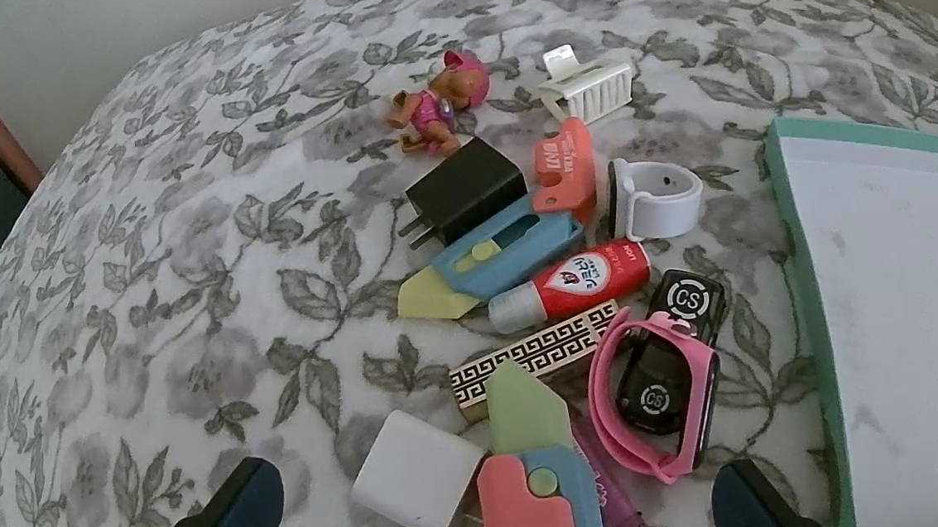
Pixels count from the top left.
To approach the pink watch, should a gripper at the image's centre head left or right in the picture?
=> right
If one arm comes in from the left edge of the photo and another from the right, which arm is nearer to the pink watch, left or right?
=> right
